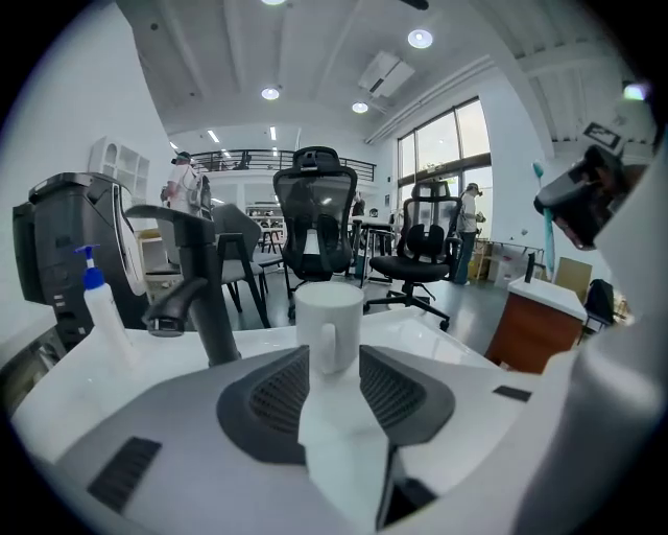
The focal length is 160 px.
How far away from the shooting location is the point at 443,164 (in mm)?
3256

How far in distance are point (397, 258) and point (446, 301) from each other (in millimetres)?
768

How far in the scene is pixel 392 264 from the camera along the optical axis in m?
1.014

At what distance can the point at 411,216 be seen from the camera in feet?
4.271

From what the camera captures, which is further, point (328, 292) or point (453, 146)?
point (453, 146)

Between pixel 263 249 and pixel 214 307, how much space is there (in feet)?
8.602

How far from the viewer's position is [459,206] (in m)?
0.997

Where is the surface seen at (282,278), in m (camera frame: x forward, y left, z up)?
(2.017, 0.684, -0.134)

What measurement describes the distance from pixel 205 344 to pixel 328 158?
99.2 cm

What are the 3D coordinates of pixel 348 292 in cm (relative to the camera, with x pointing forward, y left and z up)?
(18.2, -1.6, -2.8)

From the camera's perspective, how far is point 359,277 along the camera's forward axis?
2157 millimetres

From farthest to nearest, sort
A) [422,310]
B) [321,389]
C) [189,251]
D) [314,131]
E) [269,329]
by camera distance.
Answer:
[314,131], [422,310], [269,329], [321,389], [189,251]

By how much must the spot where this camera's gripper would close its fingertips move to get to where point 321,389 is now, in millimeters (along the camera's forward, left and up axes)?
(43, 22, -84)

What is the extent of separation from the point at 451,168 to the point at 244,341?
197.56 inches

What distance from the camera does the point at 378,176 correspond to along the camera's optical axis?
551.3 centimetres

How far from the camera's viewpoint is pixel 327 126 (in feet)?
14.953

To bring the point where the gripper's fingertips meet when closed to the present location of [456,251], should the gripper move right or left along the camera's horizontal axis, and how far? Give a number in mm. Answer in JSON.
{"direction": "right", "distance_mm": 778}

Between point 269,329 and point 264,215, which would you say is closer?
point 269,329

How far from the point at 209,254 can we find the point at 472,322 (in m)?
1.577

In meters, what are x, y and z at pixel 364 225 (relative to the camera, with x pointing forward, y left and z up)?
(1.701, -0.343, 0.483)

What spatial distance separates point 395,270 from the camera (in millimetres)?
966

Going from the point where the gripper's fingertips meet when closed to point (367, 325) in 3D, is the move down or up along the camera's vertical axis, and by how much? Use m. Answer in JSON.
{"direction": "down", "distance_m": 0.048}

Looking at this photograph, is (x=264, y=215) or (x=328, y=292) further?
(x=264, y=215)

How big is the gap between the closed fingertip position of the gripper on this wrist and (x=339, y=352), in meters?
0.069

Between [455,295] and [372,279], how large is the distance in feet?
3.453

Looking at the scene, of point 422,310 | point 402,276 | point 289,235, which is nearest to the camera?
point 402,276

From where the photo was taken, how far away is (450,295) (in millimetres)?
1560
